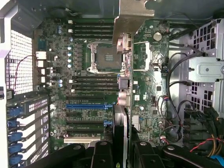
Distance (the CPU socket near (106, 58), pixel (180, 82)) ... 0.20 m.
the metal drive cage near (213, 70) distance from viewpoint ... 0.30 m.
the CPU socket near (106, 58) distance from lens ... 0.37 m.
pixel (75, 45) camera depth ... 0.37 m.
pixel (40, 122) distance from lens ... 0.34 m.
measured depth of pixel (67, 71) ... 0.37 m.
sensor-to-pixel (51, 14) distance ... 0.34 m.
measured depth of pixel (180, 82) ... 0.39 m.
